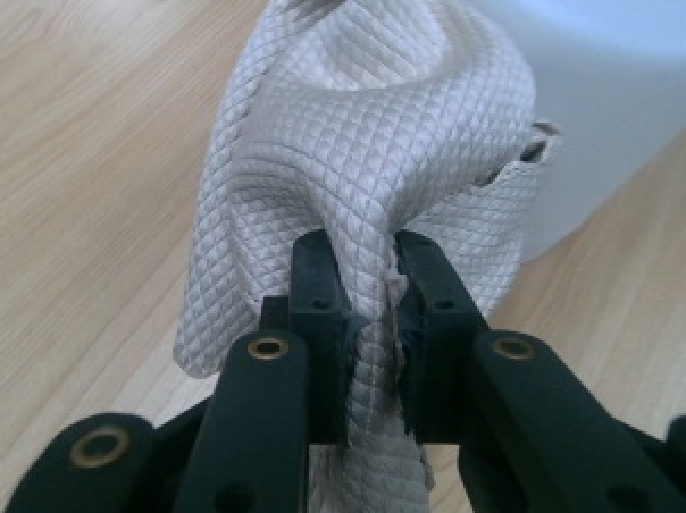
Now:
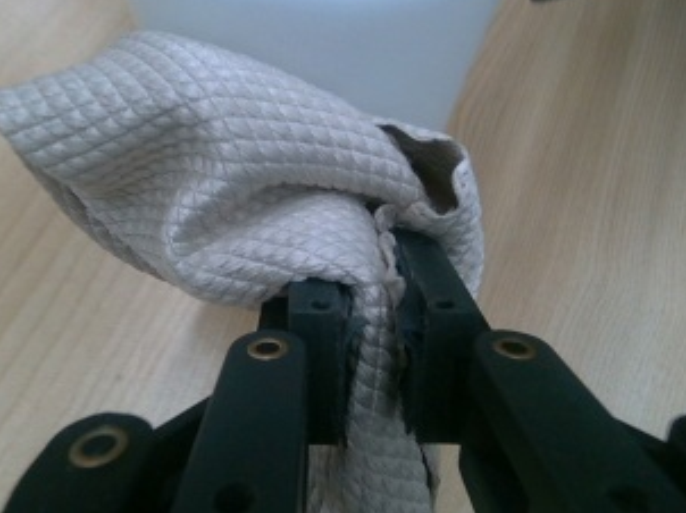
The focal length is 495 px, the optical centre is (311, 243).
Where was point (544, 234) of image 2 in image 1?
[683, 264]
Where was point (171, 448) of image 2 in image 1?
on the gripper
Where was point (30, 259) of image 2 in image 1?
hidden
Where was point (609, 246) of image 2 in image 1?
out of view
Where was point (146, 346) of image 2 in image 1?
hidden
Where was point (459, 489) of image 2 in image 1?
hidden
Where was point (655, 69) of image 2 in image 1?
out of view
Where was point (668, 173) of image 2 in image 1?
out of view
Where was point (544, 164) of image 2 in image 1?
out of view
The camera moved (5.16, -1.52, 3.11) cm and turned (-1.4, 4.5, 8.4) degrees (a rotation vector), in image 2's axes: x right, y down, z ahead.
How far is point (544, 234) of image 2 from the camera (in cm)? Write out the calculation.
Match in image 1: (683, 264)
Lens distortion: small
Without the rotation = (683, 264) rotated by (1.4, -4.5, -8.4) degrees = (624, 202)
Shift in x = 624 - 544 = 80 px
Pixels from centre = 624 - 311 = 313 px
Depth = (focal length · move right - pixels from centre · move ahead) / shift = (495 · 5.16 - 313 · 3.11) / 80 = (2554.2 - 973.43) / 80 = 1580.77 / 80 = 19.8 cm
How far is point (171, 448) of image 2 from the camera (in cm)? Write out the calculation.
Match in image 1: it moves with the camera, so can't triangulate
Depth by eye ≈ 6.3 cm
